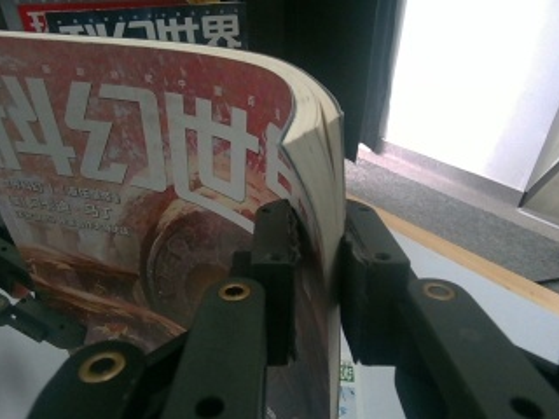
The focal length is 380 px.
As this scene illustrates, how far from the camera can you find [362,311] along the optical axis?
7.4 cm

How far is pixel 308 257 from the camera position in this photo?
0.290ft

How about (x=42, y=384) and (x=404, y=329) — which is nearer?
(x=404, y=329)

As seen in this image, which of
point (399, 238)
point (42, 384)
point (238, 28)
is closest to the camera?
point (42, 384)

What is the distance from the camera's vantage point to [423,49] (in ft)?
5.590

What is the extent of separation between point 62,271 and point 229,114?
0.139 metres

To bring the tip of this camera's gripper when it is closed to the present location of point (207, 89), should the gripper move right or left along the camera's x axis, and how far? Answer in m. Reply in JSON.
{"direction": "left", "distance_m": 0.030}

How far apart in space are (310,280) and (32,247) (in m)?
0.158

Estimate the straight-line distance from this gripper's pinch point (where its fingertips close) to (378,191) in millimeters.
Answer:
1739

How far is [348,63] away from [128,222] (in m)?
1.455

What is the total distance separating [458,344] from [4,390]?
38.8cm

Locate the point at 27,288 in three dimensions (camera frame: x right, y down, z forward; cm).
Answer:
(-16.0, 5.0, 23.9)

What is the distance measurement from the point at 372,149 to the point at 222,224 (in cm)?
206.3

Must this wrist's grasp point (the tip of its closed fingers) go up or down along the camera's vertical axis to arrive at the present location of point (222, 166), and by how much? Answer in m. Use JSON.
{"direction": "up", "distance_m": 0.021}

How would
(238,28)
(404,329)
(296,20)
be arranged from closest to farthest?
(404,329)
(238,28)
(296,20)

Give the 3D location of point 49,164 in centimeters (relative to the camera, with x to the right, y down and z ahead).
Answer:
(-9.3, -1.8, 15.3)

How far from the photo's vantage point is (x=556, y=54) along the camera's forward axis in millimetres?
1378

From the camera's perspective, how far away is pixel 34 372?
1.072 feet

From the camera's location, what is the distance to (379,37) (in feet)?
5.558

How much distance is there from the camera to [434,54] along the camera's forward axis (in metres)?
1.680

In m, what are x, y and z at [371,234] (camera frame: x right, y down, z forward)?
(0.020, 0.006, 0.083)

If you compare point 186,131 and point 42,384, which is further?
point 42,384

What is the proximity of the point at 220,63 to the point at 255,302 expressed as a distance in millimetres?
69

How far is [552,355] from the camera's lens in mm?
336

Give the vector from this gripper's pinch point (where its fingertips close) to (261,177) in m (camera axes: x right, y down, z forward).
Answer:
(-0.014, -0.016, 0.005)

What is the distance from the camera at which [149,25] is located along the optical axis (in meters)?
0.378

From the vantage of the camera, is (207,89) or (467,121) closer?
(207,89)
